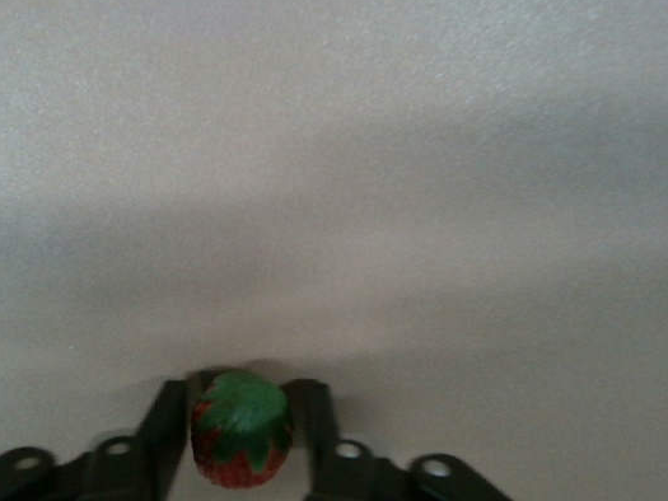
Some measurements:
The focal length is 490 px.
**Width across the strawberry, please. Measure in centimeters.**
2.8 cm

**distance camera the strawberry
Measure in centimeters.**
13.3 cm

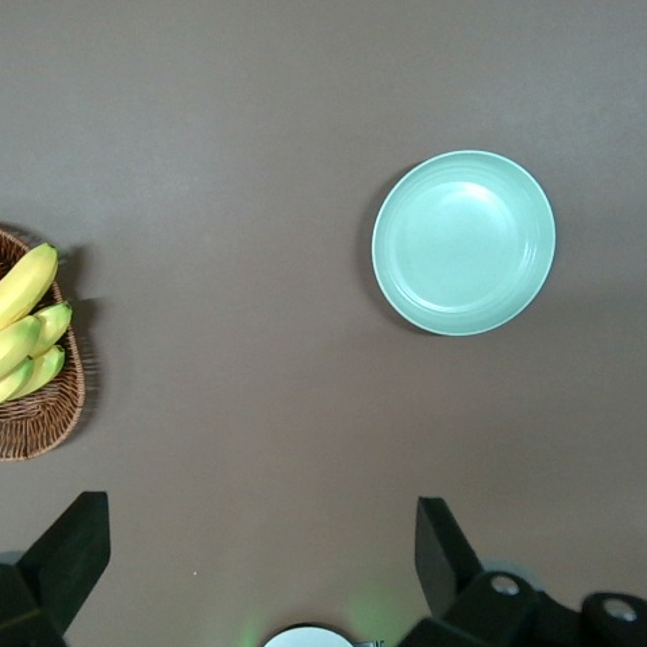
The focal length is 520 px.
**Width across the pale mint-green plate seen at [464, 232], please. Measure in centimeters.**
19.9 cm

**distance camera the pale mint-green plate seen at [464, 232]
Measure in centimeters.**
58.0 cm

